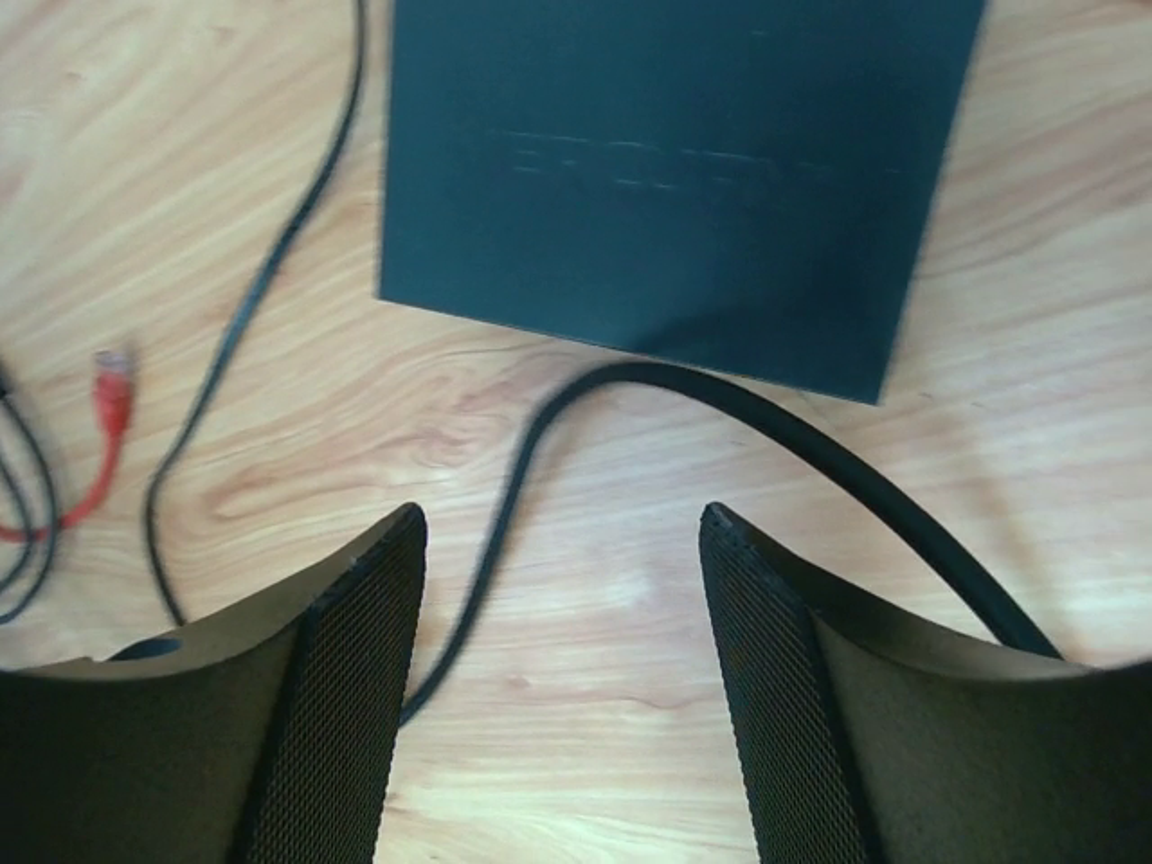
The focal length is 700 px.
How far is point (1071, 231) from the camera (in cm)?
17.1
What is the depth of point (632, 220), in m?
0.189
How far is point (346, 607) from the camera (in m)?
0.096
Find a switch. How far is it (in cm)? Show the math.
Pixel: (683, 162)
Edge pixels: (385, 174), (932, 202)
Apparent size = √((932 - 385)² + (202 - 174)²) = 548 px
Real size ≈ 15.4 cm
Distance = focal length × real size / apparent size = 700 × 15.4 / 548 = 19.7 cm
